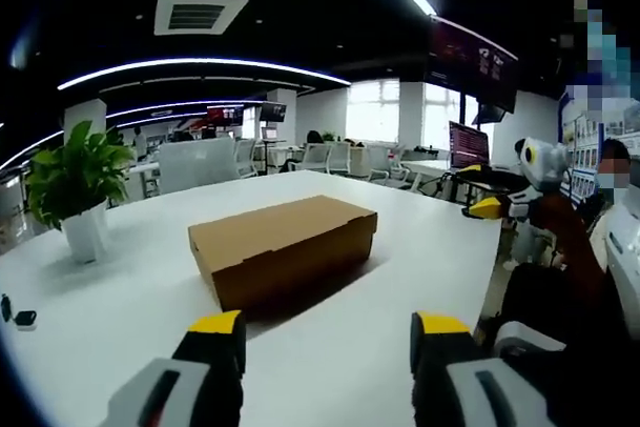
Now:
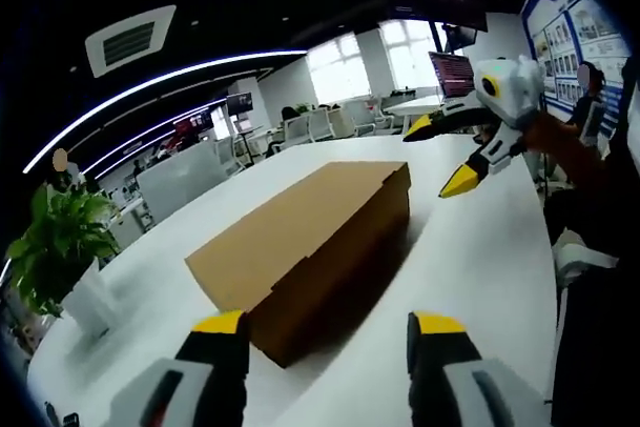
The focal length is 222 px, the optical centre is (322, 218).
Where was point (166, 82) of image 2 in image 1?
[214, 66]
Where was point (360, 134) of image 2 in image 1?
[373, 178]
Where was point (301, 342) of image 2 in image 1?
[247, 313]
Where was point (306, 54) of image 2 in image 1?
[349, 85]
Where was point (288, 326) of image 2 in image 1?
[242, 294]
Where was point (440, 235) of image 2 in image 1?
[386, 277]
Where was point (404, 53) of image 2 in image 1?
[439, 112]
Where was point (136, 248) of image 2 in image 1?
[142, 206]
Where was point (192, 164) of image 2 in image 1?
[211, 152]
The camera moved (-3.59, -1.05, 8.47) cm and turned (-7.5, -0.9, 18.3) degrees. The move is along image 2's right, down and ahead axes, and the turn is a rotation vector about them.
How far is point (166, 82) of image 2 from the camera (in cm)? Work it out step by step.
Same point in image 1: (214, 66)
Lens distortion: too large to triangulate
Depth by eye ≈ 337.1 cm
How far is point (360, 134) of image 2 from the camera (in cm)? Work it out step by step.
Same point in image 1: (373, 178)
Lens distortion: small
Corrected for the turn = (373, 178) rotated by (7.5, 0.9, -18.3) degrees = (358, 132)
Disparity in x = 358 - 360 = -2 px, too small to triangulate
Depth by eye ≈ 288.0 cm
